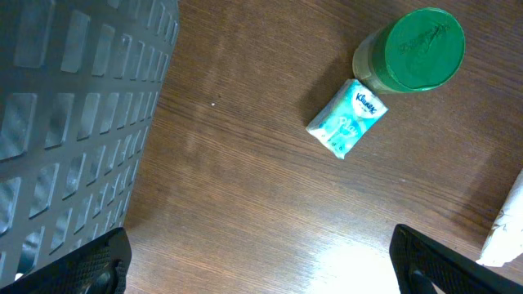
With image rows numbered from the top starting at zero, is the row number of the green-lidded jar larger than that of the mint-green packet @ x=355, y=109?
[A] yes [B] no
B
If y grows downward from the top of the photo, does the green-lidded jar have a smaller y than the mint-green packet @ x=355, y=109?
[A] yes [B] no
A
